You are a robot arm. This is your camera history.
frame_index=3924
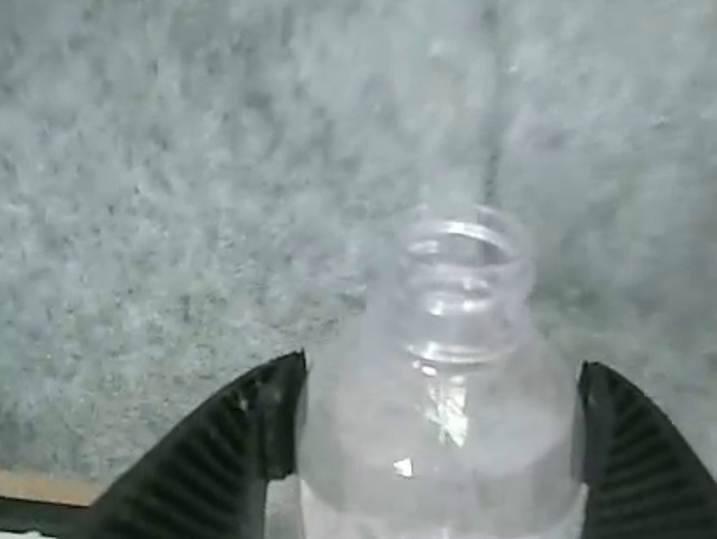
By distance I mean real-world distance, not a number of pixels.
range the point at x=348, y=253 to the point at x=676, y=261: 0.07 m
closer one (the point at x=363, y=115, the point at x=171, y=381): the point at x=363, y=115
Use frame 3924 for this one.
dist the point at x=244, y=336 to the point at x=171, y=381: 0.02 m
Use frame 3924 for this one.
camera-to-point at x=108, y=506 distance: 0.09 m
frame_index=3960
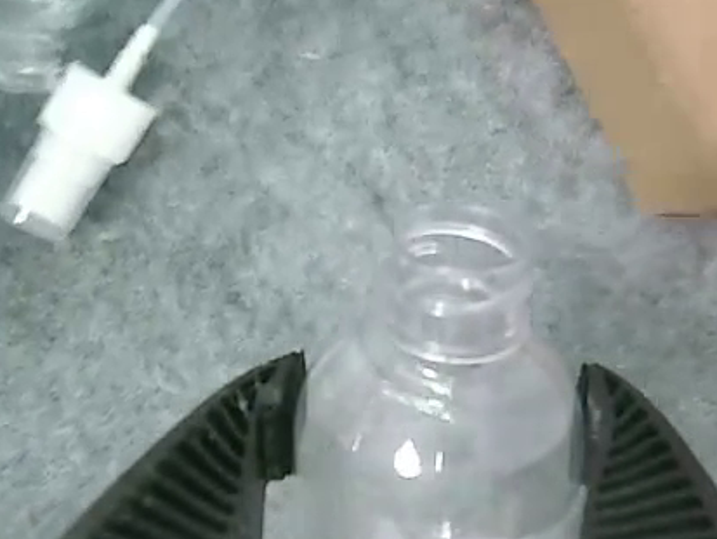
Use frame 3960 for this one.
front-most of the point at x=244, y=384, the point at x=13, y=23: the point at x=244, y=384
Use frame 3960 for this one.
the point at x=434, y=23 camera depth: 0.22 m
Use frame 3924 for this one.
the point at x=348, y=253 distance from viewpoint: 0.17 m
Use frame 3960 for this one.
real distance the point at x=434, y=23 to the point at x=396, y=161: 0.04 m
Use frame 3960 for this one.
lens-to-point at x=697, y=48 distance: 0.23 m
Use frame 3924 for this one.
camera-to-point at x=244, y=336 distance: 0.18 m
